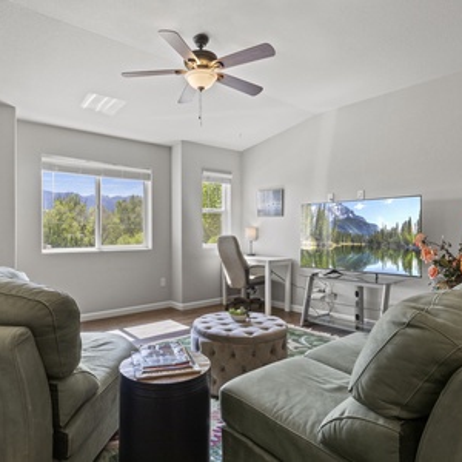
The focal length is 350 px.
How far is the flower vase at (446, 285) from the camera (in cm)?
226.6
